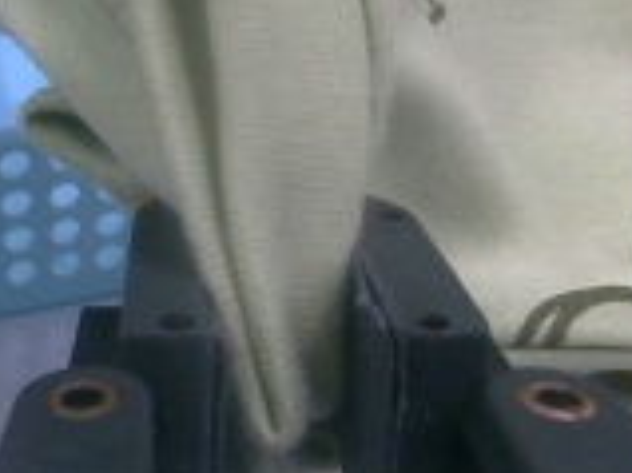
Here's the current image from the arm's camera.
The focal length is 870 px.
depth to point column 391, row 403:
0.08 m
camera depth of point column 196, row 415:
0.08 m
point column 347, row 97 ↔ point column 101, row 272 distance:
0.22 m
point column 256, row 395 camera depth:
0.08 m
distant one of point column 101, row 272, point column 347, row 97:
Point column 101, row 272
